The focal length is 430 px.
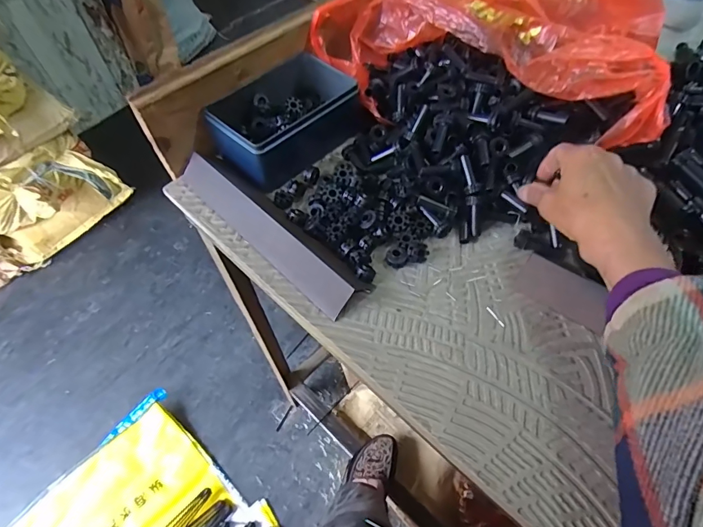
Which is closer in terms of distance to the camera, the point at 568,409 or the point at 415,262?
the point at 568,409

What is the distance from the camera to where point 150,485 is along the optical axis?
3.403 ft

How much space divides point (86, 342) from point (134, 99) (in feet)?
3.776

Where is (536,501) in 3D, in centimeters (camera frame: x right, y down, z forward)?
(12.2, 15.7, 28.1)

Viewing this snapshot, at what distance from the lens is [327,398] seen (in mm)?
1146

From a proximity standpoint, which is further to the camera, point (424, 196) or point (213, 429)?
point (213, 429)

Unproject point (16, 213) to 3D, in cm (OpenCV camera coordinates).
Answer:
(-107.0, -15.9, 136.0)

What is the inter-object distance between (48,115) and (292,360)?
1094 millimetres

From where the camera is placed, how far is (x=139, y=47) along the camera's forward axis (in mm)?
1895

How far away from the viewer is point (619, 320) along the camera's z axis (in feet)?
0.890

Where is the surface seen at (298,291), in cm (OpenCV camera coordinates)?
(-4.8, 2.6, 38.4)

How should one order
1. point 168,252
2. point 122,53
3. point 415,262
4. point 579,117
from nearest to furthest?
point 415,262 → point 579,117 → point 168,252 → point 122,53

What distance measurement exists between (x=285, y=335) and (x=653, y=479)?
1078mm

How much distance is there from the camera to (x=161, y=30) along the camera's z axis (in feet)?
6.296

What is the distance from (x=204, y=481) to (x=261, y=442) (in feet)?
0.506

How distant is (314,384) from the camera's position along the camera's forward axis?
117.3 centimetres

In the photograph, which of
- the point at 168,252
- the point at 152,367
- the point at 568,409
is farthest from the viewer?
the point at 168,252

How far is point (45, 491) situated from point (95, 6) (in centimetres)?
171.4

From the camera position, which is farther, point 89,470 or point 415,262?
point 89,470

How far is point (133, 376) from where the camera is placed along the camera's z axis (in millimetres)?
1223

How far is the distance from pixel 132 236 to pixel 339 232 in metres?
1.415

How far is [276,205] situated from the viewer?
436 mm

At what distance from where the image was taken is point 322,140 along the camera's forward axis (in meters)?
0.495
